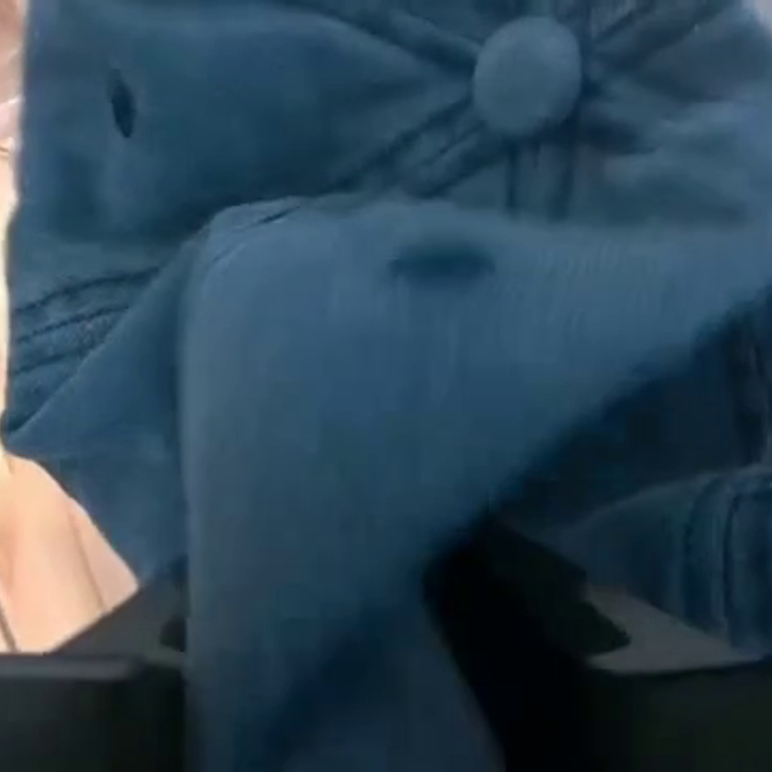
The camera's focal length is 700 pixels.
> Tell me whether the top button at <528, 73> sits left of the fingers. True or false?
False
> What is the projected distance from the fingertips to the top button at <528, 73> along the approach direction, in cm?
1.7 cm
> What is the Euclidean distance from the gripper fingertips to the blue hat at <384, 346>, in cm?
4.3 cm
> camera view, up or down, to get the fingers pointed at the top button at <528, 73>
Up
